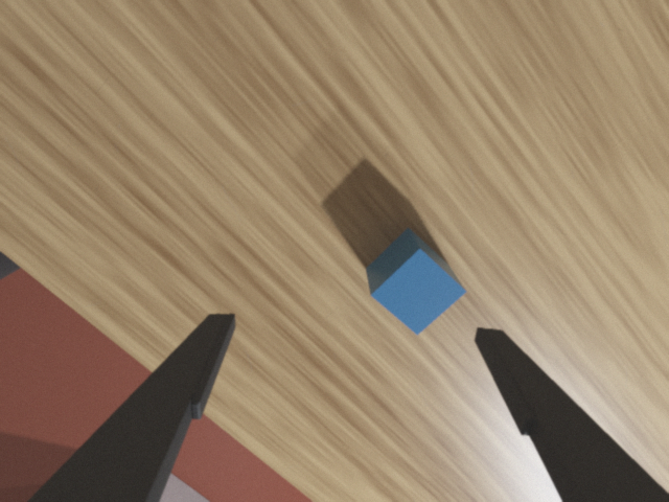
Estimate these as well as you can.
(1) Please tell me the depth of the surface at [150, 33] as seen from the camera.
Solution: 20.4cm
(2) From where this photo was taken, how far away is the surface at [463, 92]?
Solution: 21.4cm
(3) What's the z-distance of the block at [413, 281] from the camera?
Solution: 21.3cm
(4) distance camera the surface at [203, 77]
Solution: 21.1cm
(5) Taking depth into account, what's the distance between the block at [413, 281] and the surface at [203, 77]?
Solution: 14.2cm
